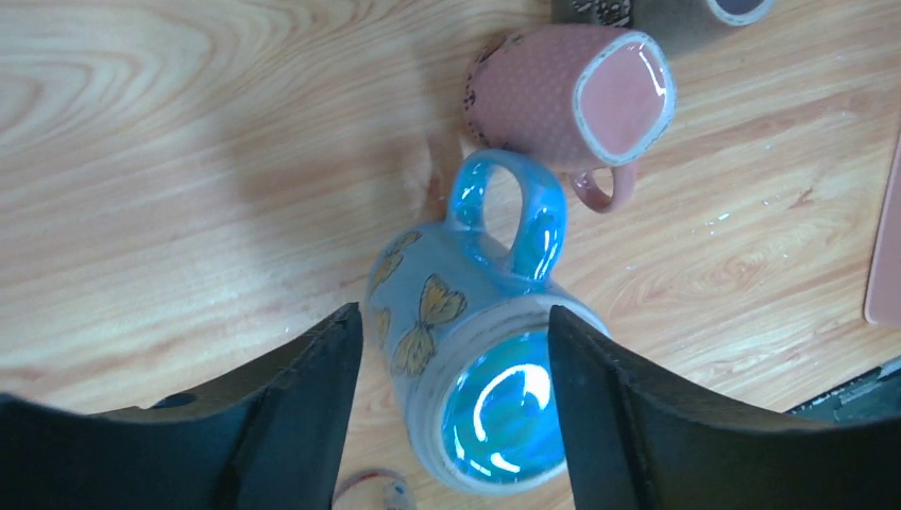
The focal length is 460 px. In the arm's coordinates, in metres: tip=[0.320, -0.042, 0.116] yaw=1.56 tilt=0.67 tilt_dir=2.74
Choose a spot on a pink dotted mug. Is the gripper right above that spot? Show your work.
Pink dotted mug: pixel (563, 101)
Where the gripper would land: (449, 306)
Gap right in the image ≈ 0.049 m
Gap up in the image ≈ 0.068 m
Image right, in the arm's axes = (cos(yaw), sin(yaw)) = (cos(1.56), sin(1.56)) = (0.011, 1.000)
Image up, in the arm's axes = (-sin(yaw), cos(yaw)) = (-1.000, 0.011)
Move = gap right × image right + gap up × image up = 0.049 × (0.011, 1.000) + 0.068 × (-1.000, 0.011) = (-0.067, 0.050) m
Target = tip + move = (0.320, -0.042) + (-0.067, 0.050) = (0.253, 0.008) m
Distance to move = √((-0.067)² + 0.050²) = 0.084 m
Lined up (within 0.02 m)? 0.084 ≥ 0.02, so no
